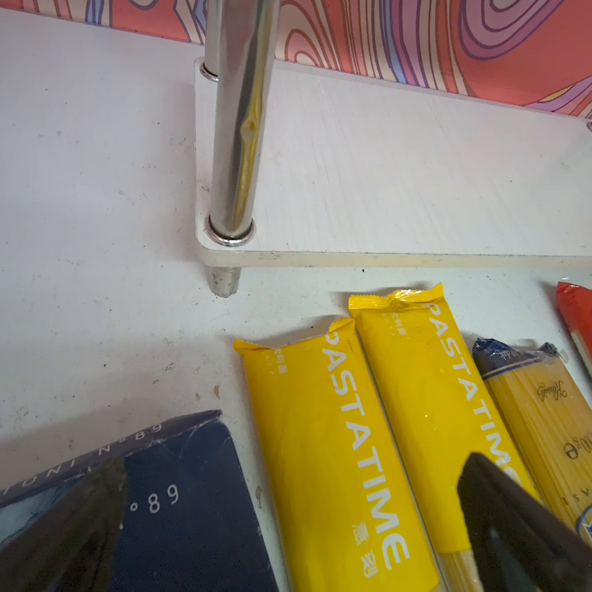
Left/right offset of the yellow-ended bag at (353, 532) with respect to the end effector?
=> About 35 mm right, I think.
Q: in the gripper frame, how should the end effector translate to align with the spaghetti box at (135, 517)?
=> Translate 60 mm left and 48 mm down.
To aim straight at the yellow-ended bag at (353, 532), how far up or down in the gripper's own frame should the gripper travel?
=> 102 mm down in the tool frame.
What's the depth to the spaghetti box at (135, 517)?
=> Around 133 mm.
